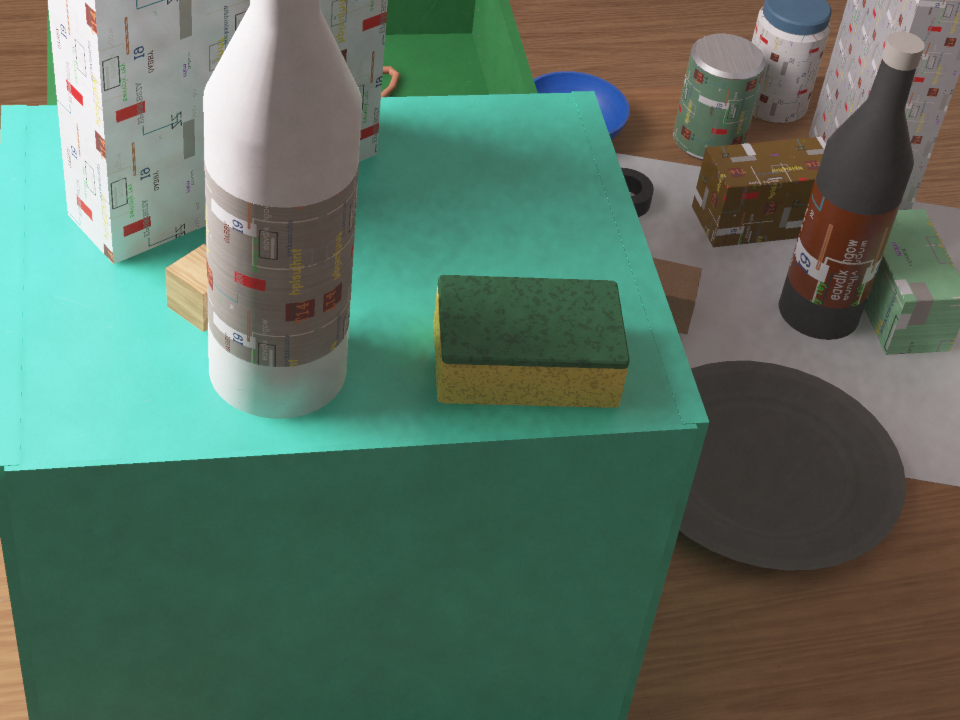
**How far from the camera would you say the plate at pixel (789, 470) is, in meters? Use a full sentence.**
Measured from the camera, the plate at pixel (789, 470) is 1.47 m away.

**How far from the camera would you say the sponge at pixel (529, 341) is, in meters? Use a full sentence.**
Measured from the camera, the sponge at pixel (529, 341) is 0.95 m away.

**How far from the camera would you say the box at pixel (915, 290) is, in meters? Use a full sentence.**
Measured from the camera, the box at pixel (915, 290) is 1.55 m away.

**How far from the camera would you say the jar at pixel (789, 56) is, in meters? Use a full sentence.**
Measured from the camera, the jar at pixel (789, 56) is 1.75 m away.

**How far from the camera would you say the spot at pixel (845, 519) is, in meters? Use a full sentence.**
Measured from the camera, the spot at pixel (845, 519) is 1.43 m away.

**How far from the camera would you say the spot at pixel (695, 493) is, in meters? Use a full sentence.**
Measured from the camera, the spot at pixel (695, 493) is 1.44 m away.

**What depth does the camera see the spot at pixel (475, 196) at, in meters? Use a full sentence.**
Along the camera's viewing axis, the spot at pixel (475, 196) is 1.09 m out.

